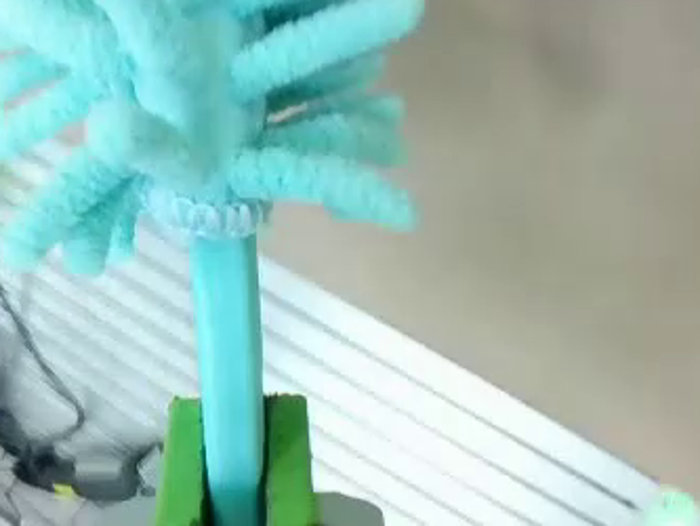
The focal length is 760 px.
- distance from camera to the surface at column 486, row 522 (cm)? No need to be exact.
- 54 cm.
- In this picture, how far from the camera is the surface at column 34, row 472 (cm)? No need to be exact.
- 72 cm.
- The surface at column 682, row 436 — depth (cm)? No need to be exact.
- 29 cm.
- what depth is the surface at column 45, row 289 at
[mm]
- 611 mm.
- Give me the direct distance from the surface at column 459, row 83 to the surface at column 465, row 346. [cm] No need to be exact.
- 11 cm.
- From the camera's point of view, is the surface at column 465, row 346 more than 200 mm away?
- Yes.
